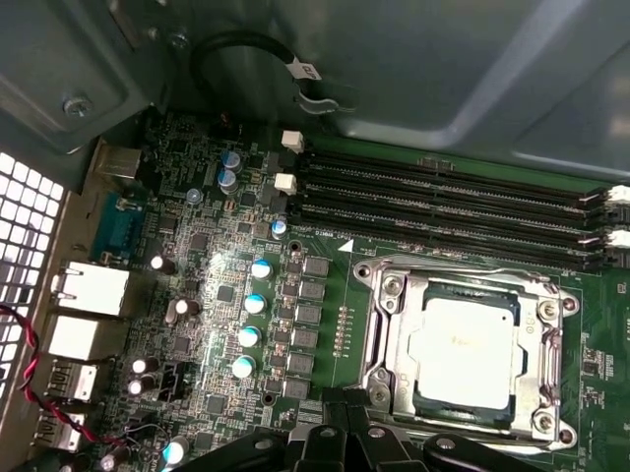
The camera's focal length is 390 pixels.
The distance separating the surface at (220, 145) and the cpu at pixel (465, 350) is roughly 14.3 cm.
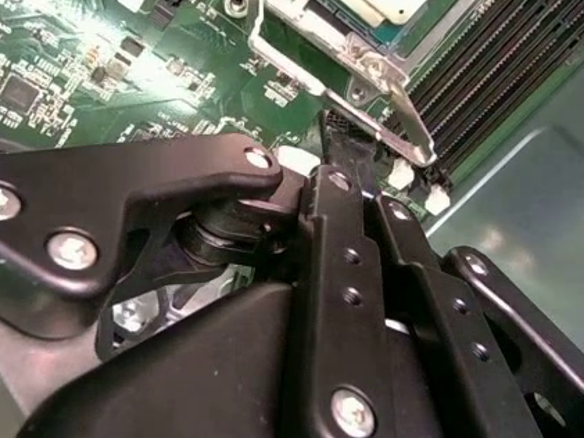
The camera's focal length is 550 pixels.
The distance separating the cpu cover at pixel (389, 75) and the surface at (540, 211) is roughly 7.3 cm.
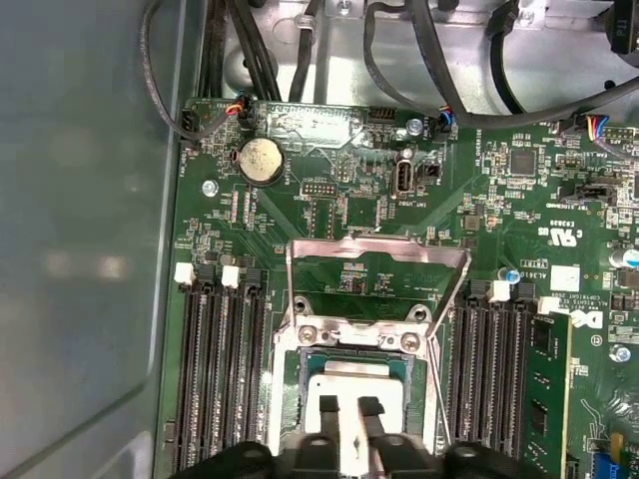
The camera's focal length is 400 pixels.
The distance separating the coin battery at pixel (263, 160) and the surface at (404, 286) is roughly 8.7 cm.
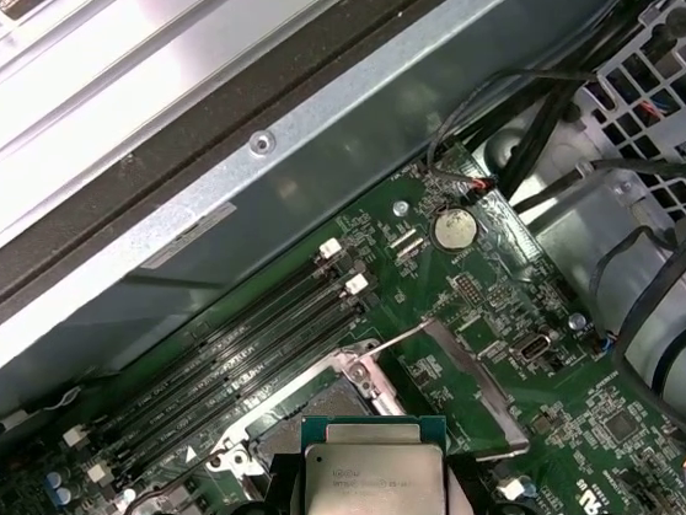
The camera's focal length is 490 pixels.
The distance separating the surface at (317, 299) and the round coin battery at pixel (451, 226) is roughly 7.3 cm.
